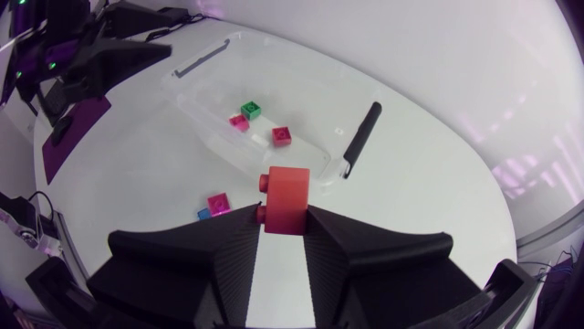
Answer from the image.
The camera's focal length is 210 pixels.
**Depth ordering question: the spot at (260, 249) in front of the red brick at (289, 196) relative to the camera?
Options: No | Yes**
No

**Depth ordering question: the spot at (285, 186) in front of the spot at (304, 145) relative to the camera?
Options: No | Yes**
Yes

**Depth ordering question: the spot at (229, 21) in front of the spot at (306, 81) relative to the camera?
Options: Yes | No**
No

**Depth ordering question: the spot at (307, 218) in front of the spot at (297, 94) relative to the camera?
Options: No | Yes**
Yes

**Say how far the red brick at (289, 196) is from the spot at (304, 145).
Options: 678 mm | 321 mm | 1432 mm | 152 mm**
321 mm

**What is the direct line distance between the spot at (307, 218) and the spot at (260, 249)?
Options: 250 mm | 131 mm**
250 mm

